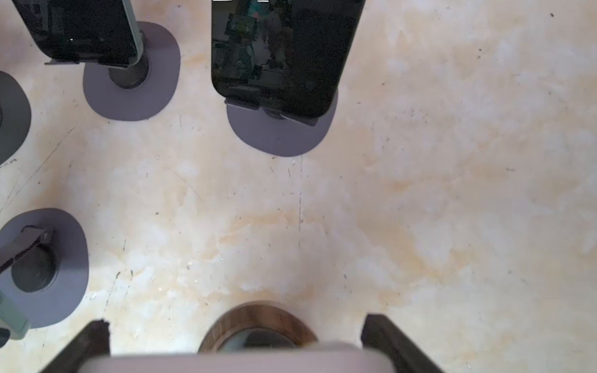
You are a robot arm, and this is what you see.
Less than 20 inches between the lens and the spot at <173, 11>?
yes
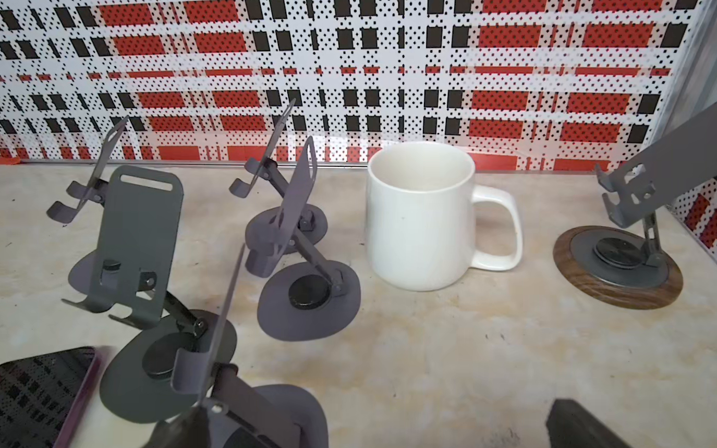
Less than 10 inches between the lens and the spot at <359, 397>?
yes
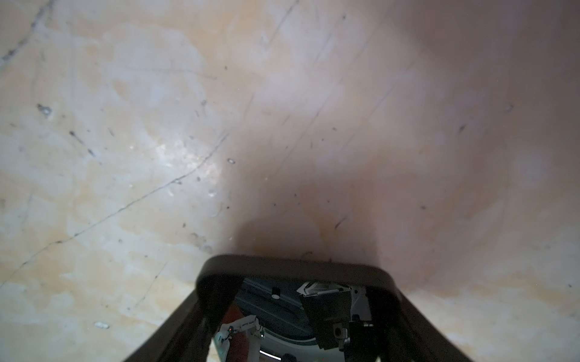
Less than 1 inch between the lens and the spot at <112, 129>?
no
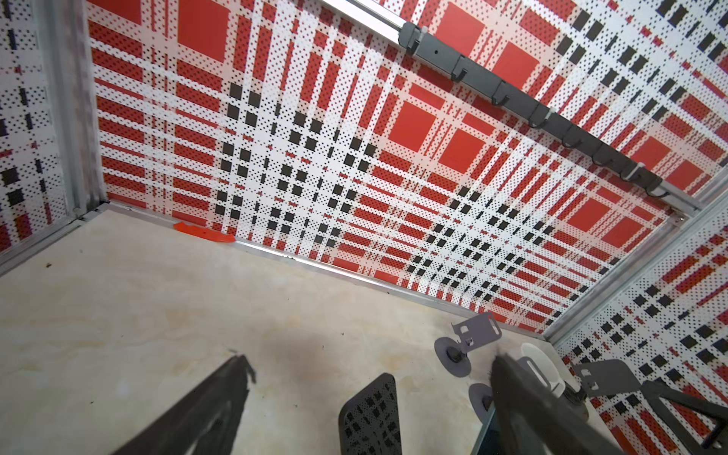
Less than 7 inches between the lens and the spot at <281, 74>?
no
